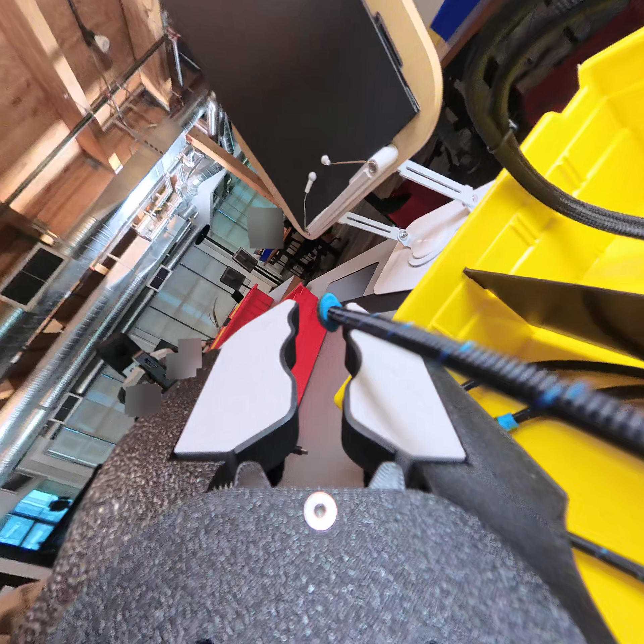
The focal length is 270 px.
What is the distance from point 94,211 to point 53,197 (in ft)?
2.891

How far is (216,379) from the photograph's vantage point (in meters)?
0.082

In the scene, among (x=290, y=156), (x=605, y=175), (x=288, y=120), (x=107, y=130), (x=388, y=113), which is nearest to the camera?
(x=605, y=175)

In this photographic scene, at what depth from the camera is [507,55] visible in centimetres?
11.2

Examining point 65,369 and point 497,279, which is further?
point 65,369

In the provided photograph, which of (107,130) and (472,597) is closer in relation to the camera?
(472,597)

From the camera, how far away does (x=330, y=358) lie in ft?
1.682

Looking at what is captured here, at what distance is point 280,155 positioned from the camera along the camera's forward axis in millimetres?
397

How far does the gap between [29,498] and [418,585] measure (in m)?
7.621

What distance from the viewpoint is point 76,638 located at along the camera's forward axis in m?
0.036

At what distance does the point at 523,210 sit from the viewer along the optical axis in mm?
186

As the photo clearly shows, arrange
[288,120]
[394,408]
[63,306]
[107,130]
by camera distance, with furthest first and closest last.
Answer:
1. [63,306]
2. [107,130]
3. [288,120]
4. [394,408]

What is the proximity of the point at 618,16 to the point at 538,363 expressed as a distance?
5.956 ft

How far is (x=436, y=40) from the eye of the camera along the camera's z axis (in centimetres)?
149.4

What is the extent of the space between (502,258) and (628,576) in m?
0.174

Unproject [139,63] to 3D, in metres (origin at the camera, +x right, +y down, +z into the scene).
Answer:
(-1.831, -2.591, 2.708)

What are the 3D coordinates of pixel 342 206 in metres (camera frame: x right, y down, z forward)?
(0.027, -0.147, 0.342)

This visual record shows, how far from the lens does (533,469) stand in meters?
0.061

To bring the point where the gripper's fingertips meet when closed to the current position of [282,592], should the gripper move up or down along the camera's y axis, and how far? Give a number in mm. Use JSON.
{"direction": "down", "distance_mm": 49}

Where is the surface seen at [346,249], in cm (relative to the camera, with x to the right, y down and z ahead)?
(34.9, -101.6, 377.8)

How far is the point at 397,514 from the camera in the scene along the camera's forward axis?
4.9 cm

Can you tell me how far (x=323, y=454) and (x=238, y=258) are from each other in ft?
12.525

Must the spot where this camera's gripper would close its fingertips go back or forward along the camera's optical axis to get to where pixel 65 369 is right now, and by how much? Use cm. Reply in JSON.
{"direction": "forward", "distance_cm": 451.7}

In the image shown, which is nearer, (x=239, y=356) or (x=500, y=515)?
(x=500, y=515)

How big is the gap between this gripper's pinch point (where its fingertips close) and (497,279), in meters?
0.113

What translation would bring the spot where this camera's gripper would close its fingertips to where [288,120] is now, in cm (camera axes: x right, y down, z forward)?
(-4.0, -24.2, 19.2)

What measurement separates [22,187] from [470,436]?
3.619 meters
